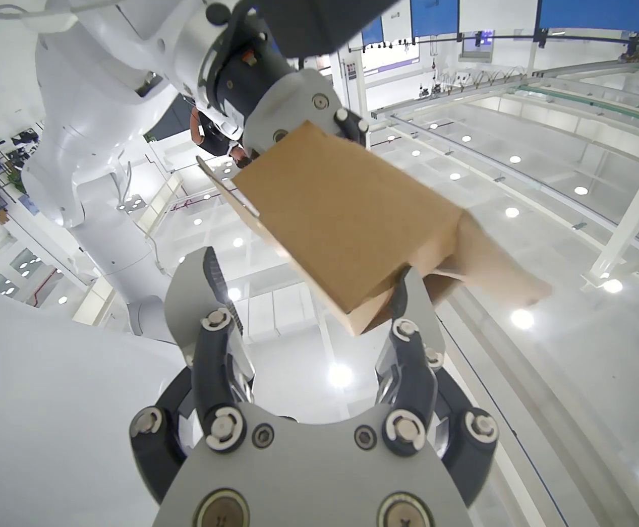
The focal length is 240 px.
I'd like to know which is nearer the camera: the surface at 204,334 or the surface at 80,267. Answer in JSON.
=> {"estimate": "surface at 204,334"}
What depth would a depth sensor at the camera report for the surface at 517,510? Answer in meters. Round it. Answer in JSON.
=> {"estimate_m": 2.7}
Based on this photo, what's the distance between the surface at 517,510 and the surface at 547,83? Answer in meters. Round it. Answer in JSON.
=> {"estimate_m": 8.0}
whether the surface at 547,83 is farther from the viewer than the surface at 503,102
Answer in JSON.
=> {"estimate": false}
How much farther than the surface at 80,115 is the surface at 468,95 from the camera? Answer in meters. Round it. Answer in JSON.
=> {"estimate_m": 5.7}
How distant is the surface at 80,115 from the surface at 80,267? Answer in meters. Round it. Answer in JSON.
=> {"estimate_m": 6.1}
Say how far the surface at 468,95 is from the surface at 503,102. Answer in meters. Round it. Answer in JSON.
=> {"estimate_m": 0.9}
